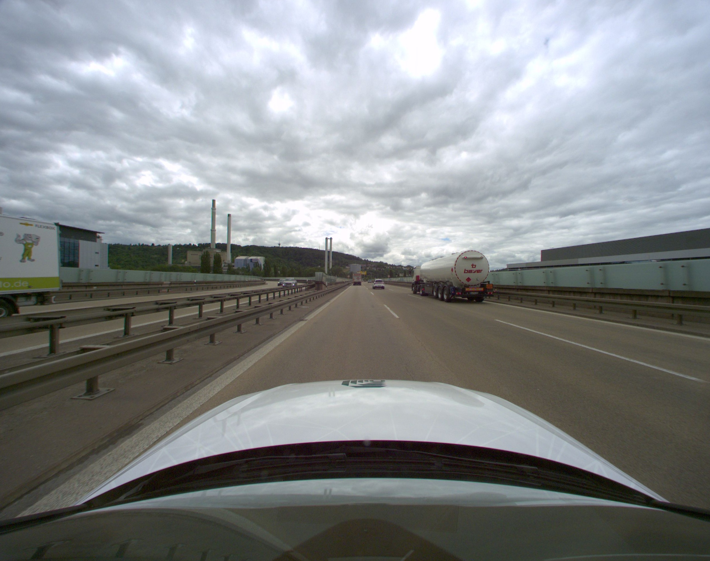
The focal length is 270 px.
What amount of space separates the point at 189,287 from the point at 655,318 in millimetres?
35729

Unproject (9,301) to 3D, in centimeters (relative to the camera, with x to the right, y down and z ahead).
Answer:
(-1130, 72, 857)

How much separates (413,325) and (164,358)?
6.65 m

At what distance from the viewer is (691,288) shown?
8795mm

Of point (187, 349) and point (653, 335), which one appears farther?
point (653, 335)

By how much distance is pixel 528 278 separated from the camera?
56.2 ft

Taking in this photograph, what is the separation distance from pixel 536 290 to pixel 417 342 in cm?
1384

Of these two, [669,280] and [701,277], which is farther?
[669,280]

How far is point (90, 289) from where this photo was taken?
10.8 metres

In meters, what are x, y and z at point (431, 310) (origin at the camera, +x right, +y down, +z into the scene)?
(3.51, 1.53, 13.07)

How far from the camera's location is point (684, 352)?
17.6 ft

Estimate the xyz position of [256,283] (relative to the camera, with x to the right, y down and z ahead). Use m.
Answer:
(-23.03, 0.89, 58.96)

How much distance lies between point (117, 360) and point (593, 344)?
883 centimetres

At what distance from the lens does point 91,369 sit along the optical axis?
2921 mm

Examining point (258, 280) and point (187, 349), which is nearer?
point (187, 349)

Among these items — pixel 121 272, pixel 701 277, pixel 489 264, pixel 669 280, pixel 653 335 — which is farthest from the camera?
pixel 121 272

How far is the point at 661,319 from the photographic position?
9.06 m

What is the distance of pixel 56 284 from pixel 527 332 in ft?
52.0

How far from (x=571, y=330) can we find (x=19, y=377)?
1066 centimetres

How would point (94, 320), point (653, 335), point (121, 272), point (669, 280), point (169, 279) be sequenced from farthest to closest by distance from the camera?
1. point (169, 279)
2. point (121, 272)
3. point (669, 280)
4. point (653, 335)
5. point (94, 320)

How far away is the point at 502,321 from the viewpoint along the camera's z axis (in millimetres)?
9571

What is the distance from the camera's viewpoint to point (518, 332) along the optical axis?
24.6 ft

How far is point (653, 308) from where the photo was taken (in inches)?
342
